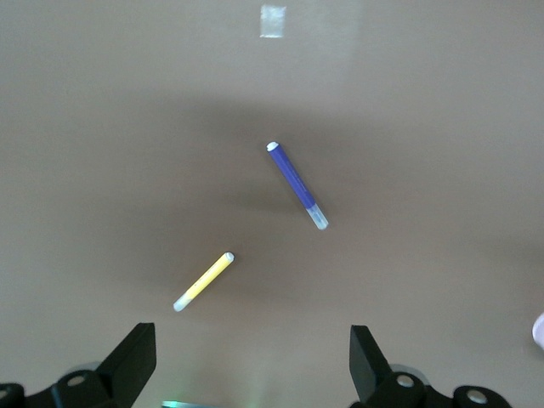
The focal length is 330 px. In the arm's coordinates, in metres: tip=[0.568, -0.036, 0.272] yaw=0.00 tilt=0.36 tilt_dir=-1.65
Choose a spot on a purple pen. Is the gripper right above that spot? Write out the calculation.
Purple pen: at (274, 149)
Spot straight below the gripper: (271, 161)
Error right in the picture ≈ 0.004 m
Error up in the picture ≈ 0.018 m
Picture right, in the arm's axes = (cos(yaw), sin(yaw)) = (cos(0.00), sin(0.00)) = (1.000, 0.000)
Picture up, in the arm's axes = (-sin(yaw), cos(yaw)) = (0.000, 1.000)
Move = error right * picture right + error up * picture up = 0.004 * (1.000, 0.000) + 0.018 * (0.000, 1.000) = (0.004, 0.018) m
Goal = tip + move = (0.568, -0.036) + (0.004, 0.018) = (0.572, -0.018) m
Distance to move = sqrt(0.004^2 + 0.018^2) = 0.018 m
Lined up (within 0.02 m)? 0.018 < 0.02, so yes
